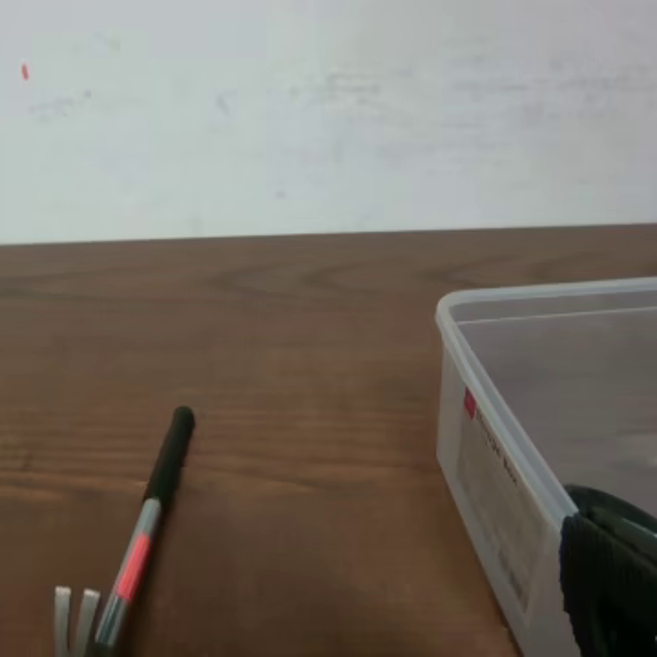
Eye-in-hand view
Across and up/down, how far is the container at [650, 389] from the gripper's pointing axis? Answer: right 22.0 cm and down 10.8 cm
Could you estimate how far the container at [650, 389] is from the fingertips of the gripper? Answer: 32.9 cm
